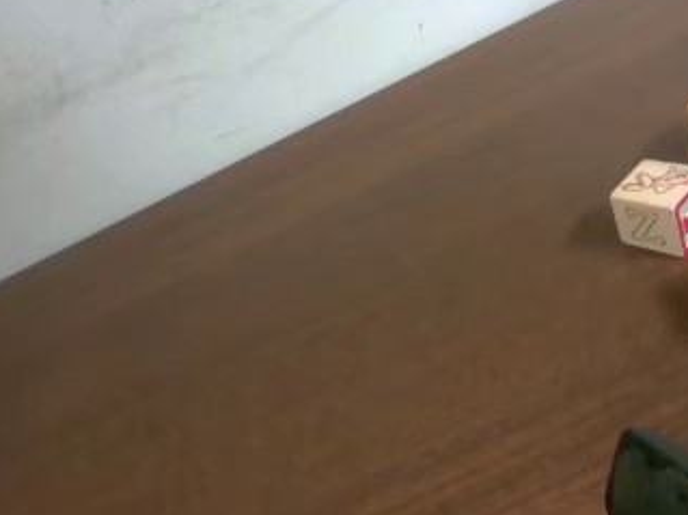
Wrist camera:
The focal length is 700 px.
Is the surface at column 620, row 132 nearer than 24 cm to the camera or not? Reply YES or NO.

NO

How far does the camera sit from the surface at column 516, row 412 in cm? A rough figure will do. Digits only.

30

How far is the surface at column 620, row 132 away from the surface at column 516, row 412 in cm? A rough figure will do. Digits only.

21

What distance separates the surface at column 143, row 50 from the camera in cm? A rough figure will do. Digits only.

57

